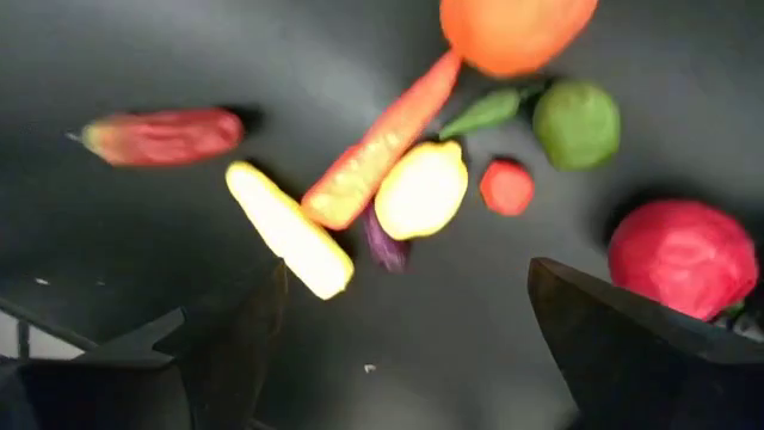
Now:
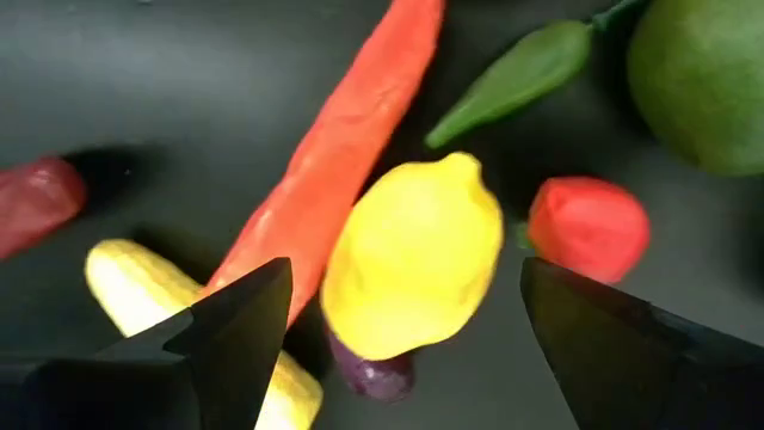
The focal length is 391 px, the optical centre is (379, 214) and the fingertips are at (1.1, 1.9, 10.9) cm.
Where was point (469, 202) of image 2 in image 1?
[454, 166]
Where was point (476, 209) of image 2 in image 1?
[457, 170]
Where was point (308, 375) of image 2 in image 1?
[347, 255]
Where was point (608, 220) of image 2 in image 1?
[514, 185]
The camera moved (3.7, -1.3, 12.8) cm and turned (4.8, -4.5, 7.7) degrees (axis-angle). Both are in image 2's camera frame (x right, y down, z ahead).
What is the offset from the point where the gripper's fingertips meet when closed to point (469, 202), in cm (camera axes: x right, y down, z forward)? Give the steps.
Match in image 1: (454, 166)
Lens distortion: small
Without the rotation = (454, 166) rotated by (-4.8, 4.5, -7.7) degrees = (481, 187)
Parallax in y = 187 − 202 = -15 px
Pixels from centre = 187 − 214 = -27 px
Depth = (focal length × move down − pixels from centre × move ahead) / parallax = (391 × (-1.3) − (-27) × 12.8) / (-15) = (-508.3 − (-345.6)) / (-15) = -162.7 / (-15) = 10.8 cm
Right of the camera = (x − centre x) × depth / focal length = (469 − 379) × 10.8 / 391 = 2.5 cm
Down from the camera = (y − centre y) × depth / focal length = (202 − 214) × 10.8 / 391 = -0.3 cm
From the fingertips = (right, down, depth) − fingertips = (2.5, -0.3, 10.8) − (1.1, 1.9, 10.9) = (1.4, -2.2, -0.1) cm
Between the fingers? no
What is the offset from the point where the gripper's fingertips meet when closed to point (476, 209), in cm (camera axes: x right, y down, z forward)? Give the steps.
Match in image 1: (457, 170)
Lens distortion: small, but there's too little parallax to triangulate reliably
Depth by eye ≈ 10.8 cm
Right of the camera = (x − centre x) × depth / focal length = (476 − 379) × 10.8 / 391 = 2.7 cm
Down from the camera = (y − centre y) × depth / focal length = (209 − 214) × 10.8 / 391 = -0.1 cm
From the fingertips = (right, down, depth) − fingertips = (2.7, -0.1, 10.8) − (1.1, 1.9, 10.9) = (1.6, -2.0, -0.1) cm
Between the fingers? no
